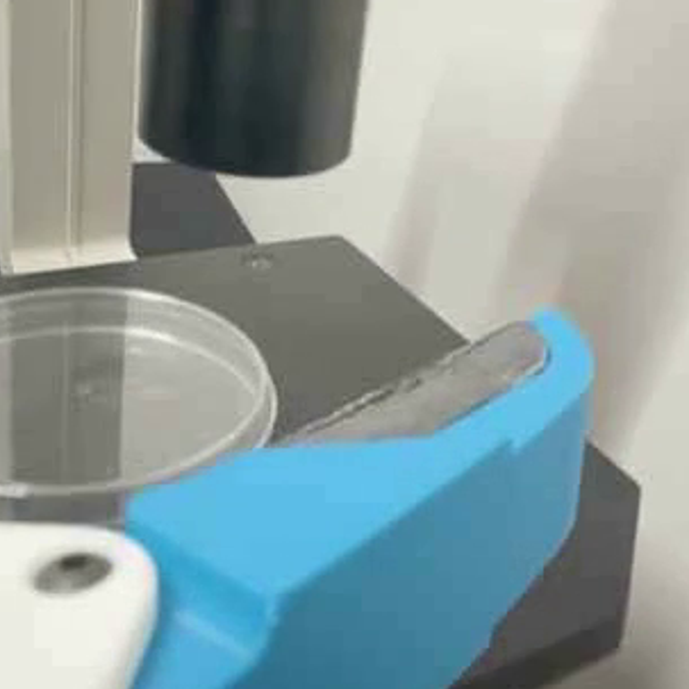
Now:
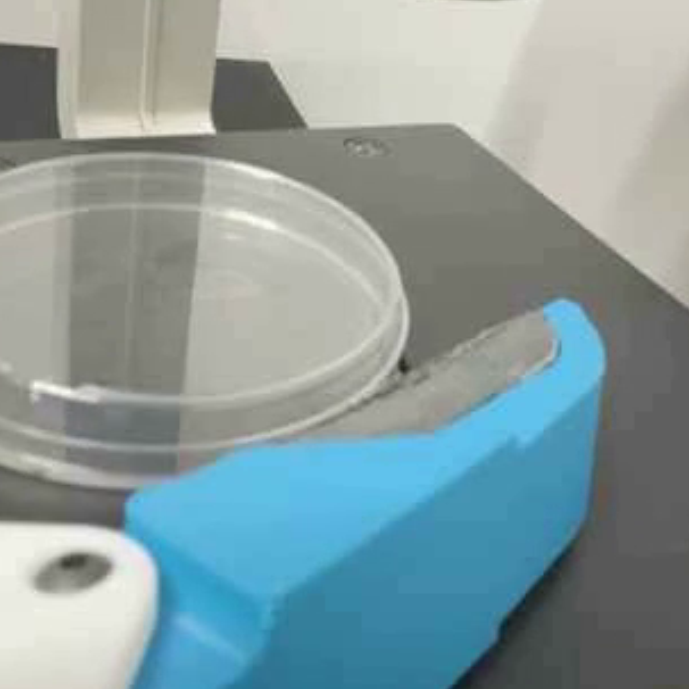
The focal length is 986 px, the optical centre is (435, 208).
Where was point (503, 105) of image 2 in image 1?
[407, 197]
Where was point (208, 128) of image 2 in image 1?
[127, 255]
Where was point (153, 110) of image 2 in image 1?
[78, 242]
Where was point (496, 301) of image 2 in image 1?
[363, 388]
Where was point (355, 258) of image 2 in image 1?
[238, 363]
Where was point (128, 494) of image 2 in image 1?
hidden
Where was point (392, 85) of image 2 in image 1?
[311, 187]
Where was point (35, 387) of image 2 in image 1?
out of view
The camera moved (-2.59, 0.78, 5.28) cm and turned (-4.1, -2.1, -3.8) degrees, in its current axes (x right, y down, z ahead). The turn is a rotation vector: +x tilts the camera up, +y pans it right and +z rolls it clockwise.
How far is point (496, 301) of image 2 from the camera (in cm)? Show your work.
Same point in image 1: (363, 388)
Lens distortion: small
With the camera's turn undone = (363, 388) rotated by (4.1, 2.1, 3.8) degrees = (390, 312)
Disparity in x = 390 - 496 = -106 px
Pixels from centre = 390 - 435 = -45 px
Depth = (focal length * move right - pixels from centre * move ahead) / disparity = (986 * (-2.59) - (-45) * 5.28) / (-106) = (-2553.74 - (-237.6)) / (-106) = -2316.14 / (-106) = 21.9 cm
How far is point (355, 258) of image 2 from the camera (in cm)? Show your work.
Same point in image 1: (238, 363)
Lens distortion: small
With the camera's turn undone = (238, 363) rotated by (4.1, 2.1, 3.8) degrees = (269, 279)
Disparity in x = 269 - 355 = -86 px
Pixels from centre = 269 - 435 = -166 px
Depth = (focal length * move right - pixels from centre * move ahead) / disparity = (986 * (-2.59) - (-166) * 5.28) / (-86) = (-2553.74 - (-876.48)) / (-86) = -1677.26 / (-86) = 19.5 cm
